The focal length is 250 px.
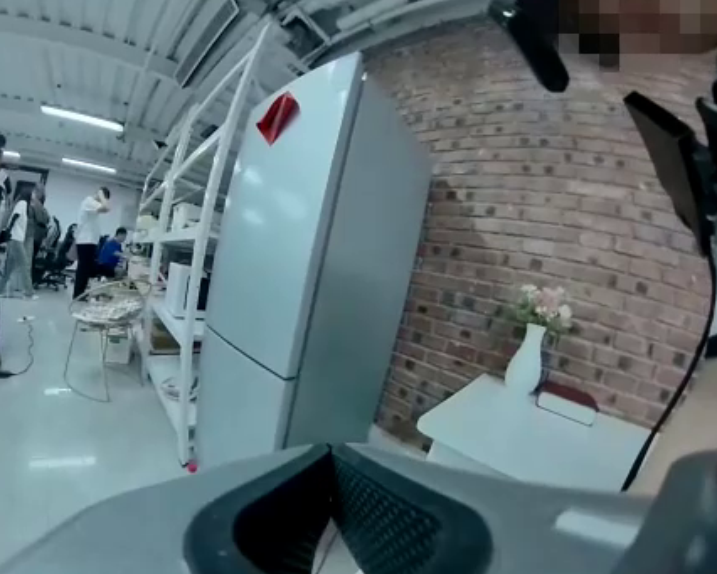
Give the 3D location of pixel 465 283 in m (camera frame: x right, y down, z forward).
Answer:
(0.398, -0.017, 0.926)

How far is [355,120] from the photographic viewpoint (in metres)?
0.588

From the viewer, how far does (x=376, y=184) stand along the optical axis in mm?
695

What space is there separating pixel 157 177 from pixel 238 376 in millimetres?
3276

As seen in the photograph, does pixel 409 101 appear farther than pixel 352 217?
Yes

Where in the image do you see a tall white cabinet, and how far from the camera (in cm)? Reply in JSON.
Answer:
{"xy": [297, 268], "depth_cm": 56.2}

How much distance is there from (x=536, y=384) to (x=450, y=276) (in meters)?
0.480

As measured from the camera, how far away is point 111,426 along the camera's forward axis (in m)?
0.808

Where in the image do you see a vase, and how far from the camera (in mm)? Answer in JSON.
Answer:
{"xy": [529, 359], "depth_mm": 669}

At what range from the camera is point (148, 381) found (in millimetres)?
1327

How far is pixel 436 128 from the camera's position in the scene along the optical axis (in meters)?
1.070

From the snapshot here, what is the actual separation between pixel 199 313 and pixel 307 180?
2.973 feet

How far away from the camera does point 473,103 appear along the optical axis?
97.7cm

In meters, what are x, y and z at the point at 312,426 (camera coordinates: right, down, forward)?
(-0.127, 0.402, 0.651)

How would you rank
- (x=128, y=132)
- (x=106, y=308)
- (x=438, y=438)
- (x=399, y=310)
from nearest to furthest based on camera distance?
1. (x=438, y=438)
2. (x=399, y=310)
3. (x=106, y=308)
4. (x=128, y=132)

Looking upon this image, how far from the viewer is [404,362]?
3.332ft

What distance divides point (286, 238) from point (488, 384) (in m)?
0.701

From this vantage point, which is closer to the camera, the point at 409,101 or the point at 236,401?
the point at 236,401

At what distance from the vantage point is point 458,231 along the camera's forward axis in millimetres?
967
